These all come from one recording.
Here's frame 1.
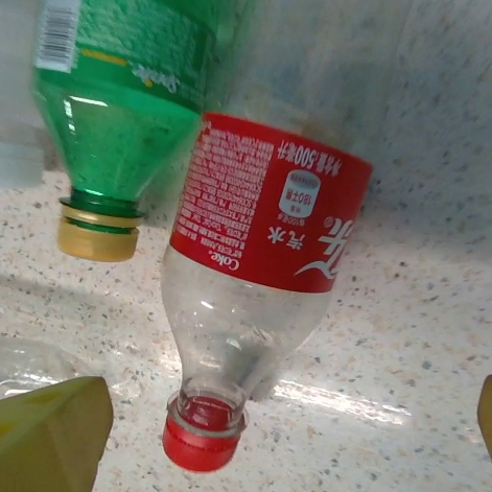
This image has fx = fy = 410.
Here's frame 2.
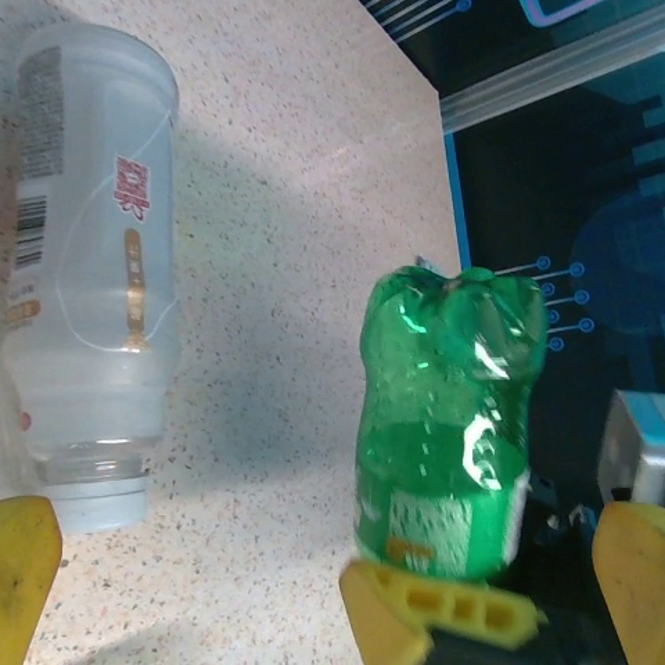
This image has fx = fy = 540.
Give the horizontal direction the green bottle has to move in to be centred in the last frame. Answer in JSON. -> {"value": "left"}
